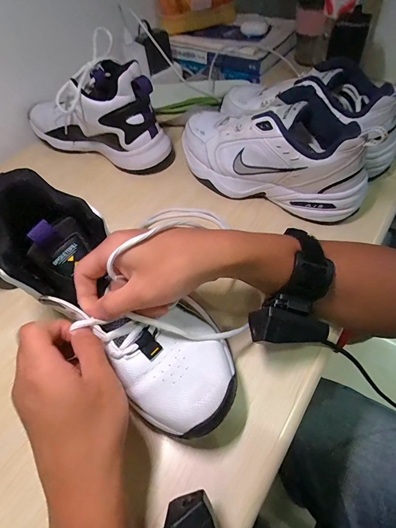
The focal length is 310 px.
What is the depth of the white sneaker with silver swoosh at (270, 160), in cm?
41.7
